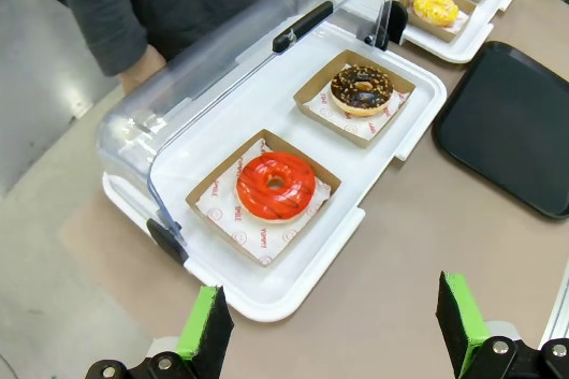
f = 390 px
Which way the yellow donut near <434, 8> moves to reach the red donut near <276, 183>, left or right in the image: left.
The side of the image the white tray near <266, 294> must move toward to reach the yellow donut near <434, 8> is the right.
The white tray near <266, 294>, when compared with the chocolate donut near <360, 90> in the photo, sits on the left.
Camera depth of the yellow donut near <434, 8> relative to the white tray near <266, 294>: farther.
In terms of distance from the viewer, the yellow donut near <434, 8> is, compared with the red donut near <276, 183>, farther.
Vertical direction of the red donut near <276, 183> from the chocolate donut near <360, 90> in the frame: down
